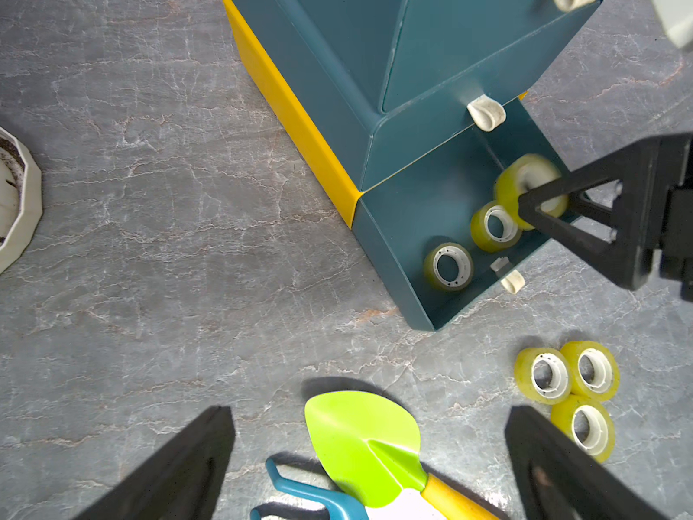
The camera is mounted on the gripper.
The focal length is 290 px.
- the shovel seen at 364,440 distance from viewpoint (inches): 9.4
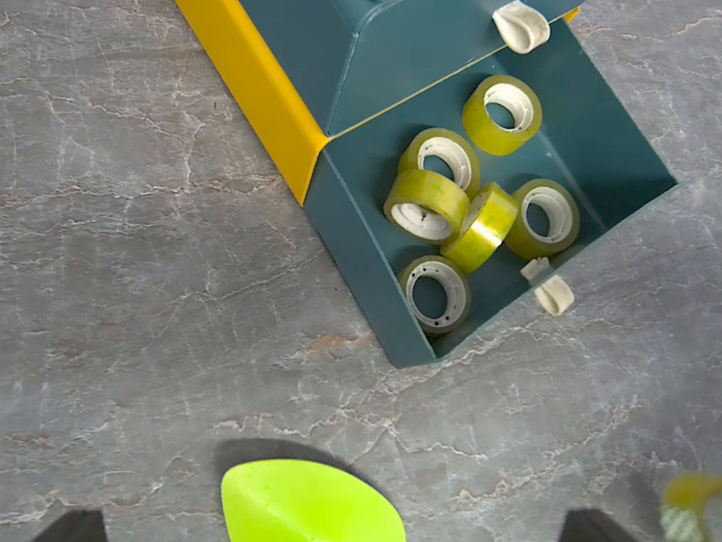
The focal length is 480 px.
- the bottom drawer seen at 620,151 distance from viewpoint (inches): 12.2
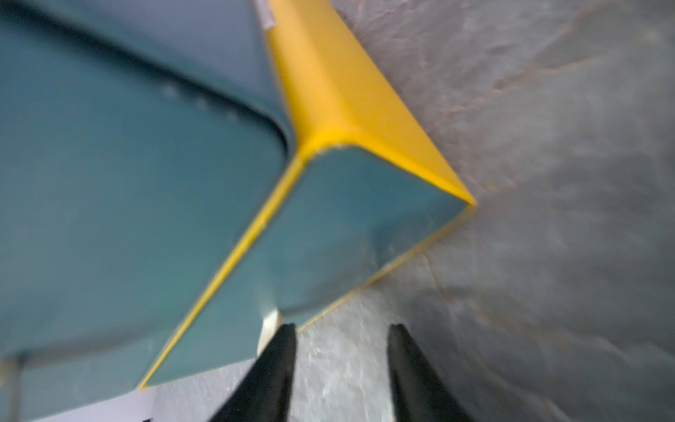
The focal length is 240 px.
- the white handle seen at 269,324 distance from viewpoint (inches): 4.1
